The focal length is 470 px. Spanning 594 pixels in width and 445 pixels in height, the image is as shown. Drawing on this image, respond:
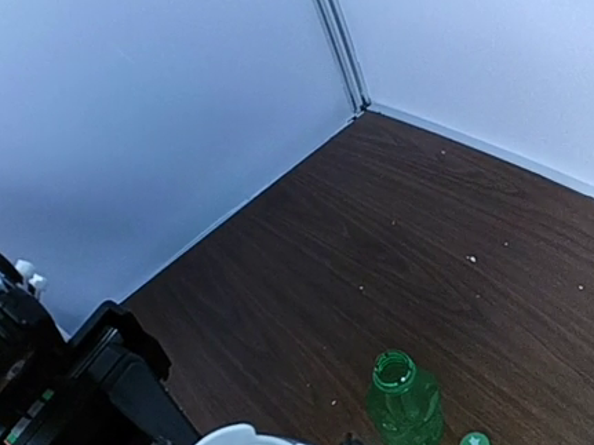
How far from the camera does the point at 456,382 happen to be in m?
0.45

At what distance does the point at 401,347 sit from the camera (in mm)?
496

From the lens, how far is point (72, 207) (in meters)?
0.64

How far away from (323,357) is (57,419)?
40.1cm

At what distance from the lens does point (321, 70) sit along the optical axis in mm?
830

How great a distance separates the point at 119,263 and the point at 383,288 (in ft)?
1.41

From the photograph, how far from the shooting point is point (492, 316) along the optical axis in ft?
1.59

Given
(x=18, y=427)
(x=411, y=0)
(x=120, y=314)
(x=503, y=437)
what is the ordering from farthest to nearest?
1. (x=411, y=0)
2. (x=503, y=437)
3. (x=120, y=314)
4. (x=18, y=427)

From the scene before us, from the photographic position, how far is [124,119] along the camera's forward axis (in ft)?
2.10

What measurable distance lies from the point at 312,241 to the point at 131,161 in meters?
0.29

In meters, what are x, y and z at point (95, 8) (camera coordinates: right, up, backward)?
(-0.268, 0.292, -0.549)

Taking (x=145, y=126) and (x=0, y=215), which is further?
(x=145, y=126)

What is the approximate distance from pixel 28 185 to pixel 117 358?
0.53m

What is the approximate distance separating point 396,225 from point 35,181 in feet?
1.67

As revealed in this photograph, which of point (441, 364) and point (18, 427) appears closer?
point (18, 427)

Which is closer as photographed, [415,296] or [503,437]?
[503,437]

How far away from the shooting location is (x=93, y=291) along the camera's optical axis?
715 mm

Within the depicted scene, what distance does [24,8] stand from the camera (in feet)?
1.61

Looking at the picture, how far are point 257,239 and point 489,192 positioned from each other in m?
0.34

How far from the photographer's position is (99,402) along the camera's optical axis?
0.518 ft

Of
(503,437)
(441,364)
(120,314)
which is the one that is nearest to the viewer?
(120,314)

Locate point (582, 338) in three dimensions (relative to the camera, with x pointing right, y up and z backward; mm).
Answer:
(304, -121, -424)

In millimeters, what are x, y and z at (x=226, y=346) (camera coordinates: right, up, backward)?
(-87, -157, -574)
